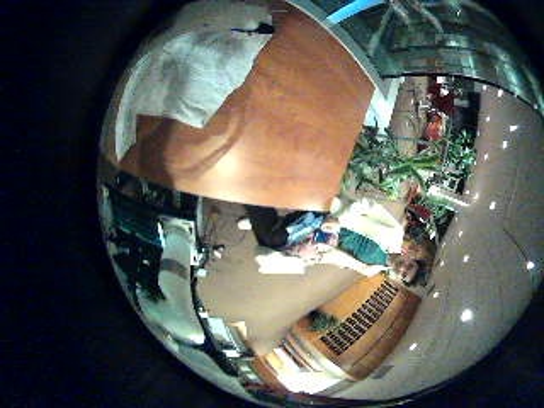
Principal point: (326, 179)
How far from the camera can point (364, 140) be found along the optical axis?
747mm

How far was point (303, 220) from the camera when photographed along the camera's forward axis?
696mm

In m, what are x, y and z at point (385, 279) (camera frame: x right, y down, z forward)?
(2.387, 4.079, 4.054)

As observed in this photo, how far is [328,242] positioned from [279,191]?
564mm

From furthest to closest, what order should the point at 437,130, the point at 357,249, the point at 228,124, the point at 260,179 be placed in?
the point at 437,130 > the point at 357,249 > the point at 260,179 > the point at 228,124

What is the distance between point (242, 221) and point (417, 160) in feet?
4.391

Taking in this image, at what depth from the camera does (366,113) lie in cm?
49.6

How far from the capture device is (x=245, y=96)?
0.228 metres

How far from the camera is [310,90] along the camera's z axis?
32.2cm

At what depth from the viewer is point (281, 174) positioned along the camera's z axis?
1.150 ft

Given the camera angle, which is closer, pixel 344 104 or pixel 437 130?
pixel 344 104

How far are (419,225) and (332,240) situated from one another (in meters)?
5.606

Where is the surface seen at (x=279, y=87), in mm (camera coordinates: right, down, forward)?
(-119, -234, 268)

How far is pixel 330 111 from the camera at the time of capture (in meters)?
0.389

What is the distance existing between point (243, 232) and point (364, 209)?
109.5 cm

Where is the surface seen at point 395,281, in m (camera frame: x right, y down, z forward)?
(2.810, 4.159, 3.905)

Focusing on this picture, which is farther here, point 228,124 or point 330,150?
point 330,150

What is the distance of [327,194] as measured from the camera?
1.621ft

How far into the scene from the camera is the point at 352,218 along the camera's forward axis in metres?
0.819

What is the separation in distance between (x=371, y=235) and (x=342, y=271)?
2.818 m

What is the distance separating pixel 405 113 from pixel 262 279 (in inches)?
166.36

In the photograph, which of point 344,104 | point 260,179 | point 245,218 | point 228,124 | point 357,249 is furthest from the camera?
point 245,218

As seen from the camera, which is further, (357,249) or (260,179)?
(357,249)
